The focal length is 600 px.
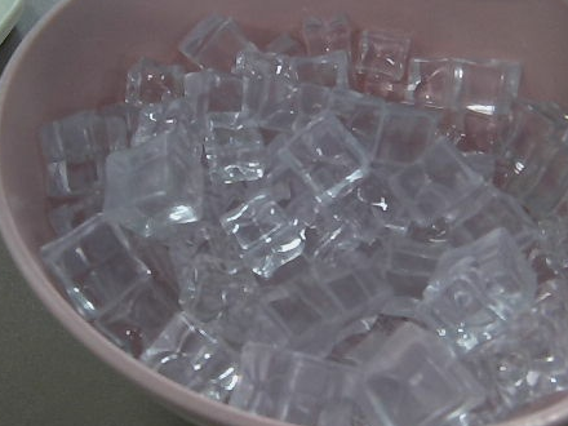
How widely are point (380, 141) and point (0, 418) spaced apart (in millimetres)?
165

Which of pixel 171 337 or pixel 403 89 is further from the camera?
pixel 403 89

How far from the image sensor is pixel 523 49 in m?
0.229

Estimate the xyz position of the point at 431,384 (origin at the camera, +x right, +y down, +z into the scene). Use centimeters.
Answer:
(3.6, 4.2, 14.8)

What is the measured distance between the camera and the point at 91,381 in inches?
8.50

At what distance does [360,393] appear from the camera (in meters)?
0.147

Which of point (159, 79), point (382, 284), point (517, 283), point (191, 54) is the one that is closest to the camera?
point (517, 283)

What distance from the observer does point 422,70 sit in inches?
9.82

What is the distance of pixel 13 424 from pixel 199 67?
0.147m

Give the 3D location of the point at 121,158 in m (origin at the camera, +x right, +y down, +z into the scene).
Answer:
(-0.050, -0.017, 0.183)

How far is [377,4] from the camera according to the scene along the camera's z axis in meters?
0.252

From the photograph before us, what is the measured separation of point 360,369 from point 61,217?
9.5 centimetres

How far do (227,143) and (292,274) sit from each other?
0.173 feet

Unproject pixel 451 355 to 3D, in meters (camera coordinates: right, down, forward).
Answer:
(0.044, 0.037, 0.159)

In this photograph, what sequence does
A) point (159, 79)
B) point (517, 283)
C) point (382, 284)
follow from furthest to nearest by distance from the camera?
point (159, 79), point (382, 284), point (517, 283)

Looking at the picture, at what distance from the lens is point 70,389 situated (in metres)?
0.213

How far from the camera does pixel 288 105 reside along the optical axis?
22.6 cm

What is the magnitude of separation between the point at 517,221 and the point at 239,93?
0.107 m

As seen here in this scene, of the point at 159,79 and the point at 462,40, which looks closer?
the point at 159,79

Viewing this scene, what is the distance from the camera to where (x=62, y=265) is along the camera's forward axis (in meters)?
0.150

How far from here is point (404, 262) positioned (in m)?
0.201

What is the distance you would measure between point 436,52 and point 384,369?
152mm

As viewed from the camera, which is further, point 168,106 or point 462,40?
point 462,40
